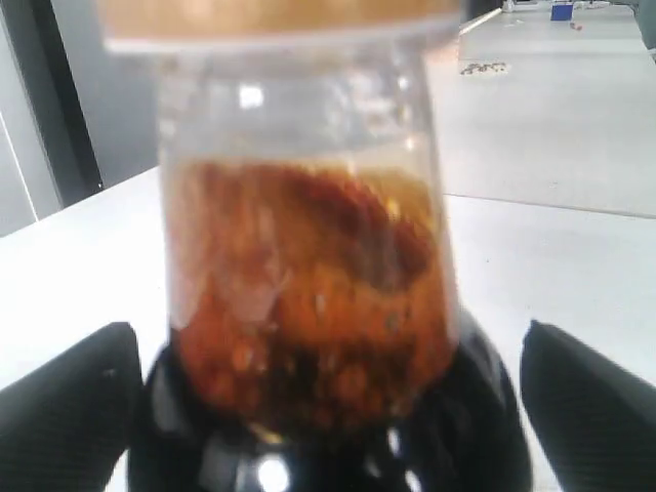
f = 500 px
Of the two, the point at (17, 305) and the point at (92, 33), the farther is the point at (92, 33).
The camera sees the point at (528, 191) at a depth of 569 millimeters.
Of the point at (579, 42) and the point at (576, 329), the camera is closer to the point at (576, 329).
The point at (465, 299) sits 383 millimeters from the camera.
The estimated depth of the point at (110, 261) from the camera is 478 millimeters.
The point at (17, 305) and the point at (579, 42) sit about 1621 millimeters from each other.
